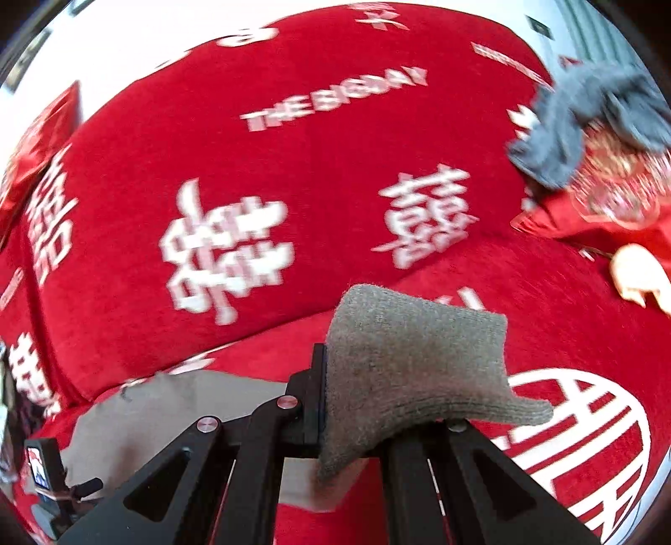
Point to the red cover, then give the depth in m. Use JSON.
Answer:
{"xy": [294, 168], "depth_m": 0.334}

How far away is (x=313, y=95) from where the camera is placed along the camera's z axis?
0.31m

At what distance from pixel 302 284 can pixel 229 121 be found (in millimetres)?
271

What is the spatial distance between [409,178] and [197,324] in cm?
38.9

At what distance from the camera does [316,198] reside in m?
0.35

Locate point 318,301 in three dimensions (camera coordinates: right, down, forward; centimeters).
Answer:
(-1.7, 2.4, 39.3)

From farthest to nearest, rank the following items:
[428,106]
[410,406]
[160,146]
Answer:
[428,106]
[160,146]
[410,406]

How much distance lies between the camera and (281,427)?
0.07 m

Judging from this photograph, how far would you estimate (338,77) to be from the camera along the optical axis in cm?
30.6

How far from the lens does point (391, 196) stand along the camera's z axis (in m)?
0.36

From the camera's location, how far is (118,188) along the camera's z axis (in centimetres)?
28.6

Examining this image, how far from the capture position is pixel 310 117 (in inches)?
12.66

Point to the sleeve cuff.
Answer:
[415,369]

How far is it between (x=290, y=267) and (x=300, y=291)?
0.134ft

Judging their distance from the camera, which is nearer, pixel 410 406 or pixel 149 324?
pixel 410 406

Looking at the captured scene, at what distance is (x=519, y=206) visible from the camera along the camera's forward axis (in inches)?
14.88

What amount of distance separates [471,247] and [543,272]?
142 mm

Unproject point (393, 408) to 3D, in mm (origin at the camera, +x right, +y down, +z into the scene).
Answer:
(17, 33, 63)
